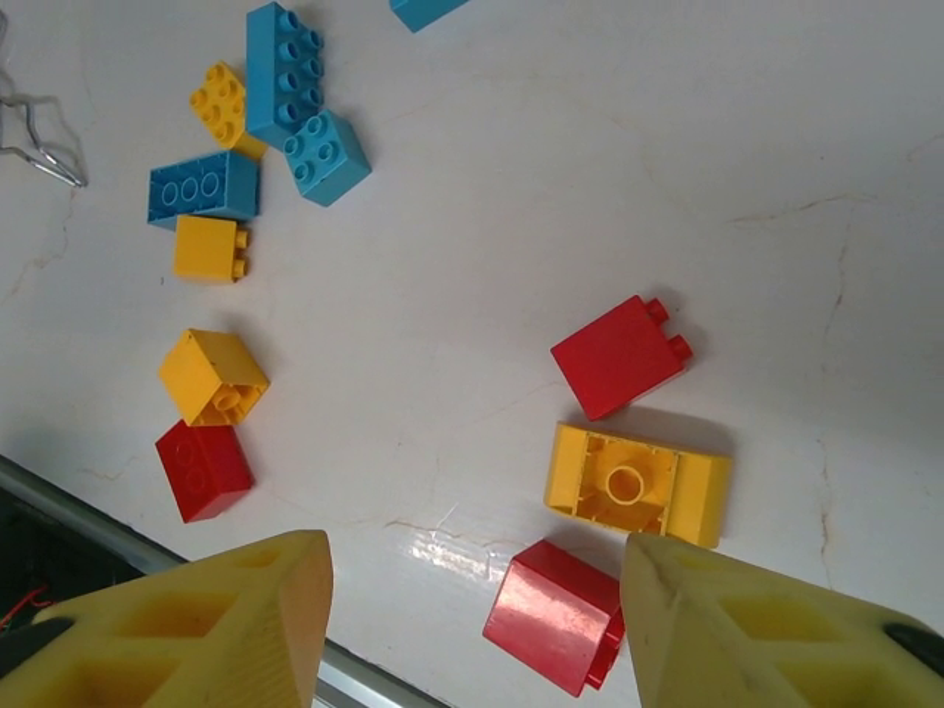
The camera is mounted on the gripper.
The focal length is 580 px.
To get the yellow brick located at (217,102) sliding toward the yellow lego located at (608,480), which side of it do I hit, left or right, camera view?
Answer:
Left
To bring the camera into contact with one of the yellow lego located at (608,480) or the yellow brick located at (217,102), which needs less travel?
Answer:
The yellow lego
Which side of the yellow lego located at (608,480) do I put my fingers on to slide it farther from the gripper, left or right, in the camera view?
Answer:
Left
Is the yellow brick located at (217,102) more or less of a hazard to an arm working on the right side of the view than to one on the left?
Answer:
Less
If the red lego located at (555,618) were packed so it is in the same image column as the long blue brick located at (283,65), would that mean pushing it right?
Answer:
No
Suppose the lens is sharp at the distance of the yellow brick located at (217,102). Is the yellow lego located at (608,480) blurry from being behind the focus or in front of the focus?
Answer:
In front of the focus
